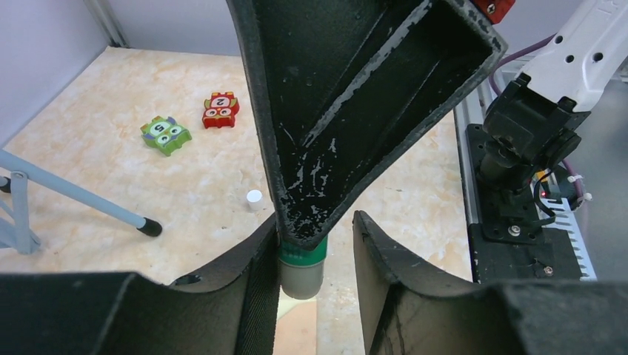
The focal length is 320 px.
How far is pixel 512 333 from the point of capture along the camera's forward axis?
0.034 m

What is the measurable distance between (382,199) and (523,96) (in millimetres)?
198

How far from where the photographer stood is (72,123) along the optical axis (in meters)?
0.536

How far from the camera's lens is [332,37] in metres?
0.078

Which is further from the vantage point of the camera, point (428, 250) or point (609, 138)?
point (609, 138)

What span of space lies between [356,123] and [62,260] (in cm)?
45.3

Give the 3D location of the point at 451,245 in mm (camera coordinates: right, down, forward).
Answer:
(160, 83, 386)

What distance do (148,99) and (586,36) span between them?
24.21 inches

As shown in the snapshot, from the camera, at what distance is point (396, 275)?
0.267 ft

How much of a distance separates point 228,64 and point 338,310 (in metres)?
0.506

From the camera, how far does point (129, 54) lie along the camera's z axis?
0.663m

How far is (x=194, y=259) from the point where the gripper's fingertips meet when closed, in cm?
28.8

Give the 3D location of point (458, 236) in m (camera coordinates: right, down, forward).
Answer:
(0.172, 0.072, 0.393)

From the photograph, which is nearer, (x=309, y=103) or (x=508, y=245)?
(x=309, y=103)

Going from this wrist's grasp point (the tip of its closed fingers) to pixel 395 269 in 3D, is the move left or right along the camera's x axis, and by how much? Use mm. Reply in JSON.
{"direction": "right", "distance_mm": 20}

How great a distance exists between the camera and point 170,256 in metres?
0.386

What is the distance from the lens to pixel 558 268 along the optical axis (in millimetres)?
356

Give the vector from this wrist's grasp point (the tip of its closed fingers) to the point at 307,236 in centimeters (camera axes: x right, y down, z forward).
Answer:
(-0.4, 0.0, -4.6)

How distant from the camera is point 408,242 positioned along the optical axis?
39.0cm

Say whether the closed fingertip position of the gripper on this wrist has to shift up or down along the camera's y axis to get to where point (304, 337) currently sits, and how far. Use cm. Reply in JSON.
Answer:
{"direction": "down", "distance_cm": 14.5}

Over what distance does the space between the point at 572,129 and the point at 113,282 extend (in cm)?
40.6

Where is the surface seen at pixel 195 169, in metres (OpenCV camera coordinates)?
(-0.181, -0.011, 0.467)

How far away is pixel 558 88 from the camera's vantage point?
0.299 metres

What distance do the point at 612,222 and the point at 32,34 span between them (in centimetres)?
94.0

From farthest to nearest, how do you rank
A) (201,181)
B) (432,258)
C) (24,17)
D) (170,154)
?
(24,17) > (170,154) > (201,181) > (432,258)

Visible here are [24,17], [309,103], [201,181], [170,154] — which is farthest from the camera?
[24,17]

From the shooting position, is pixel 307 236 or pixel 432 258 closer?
pixel 307 236
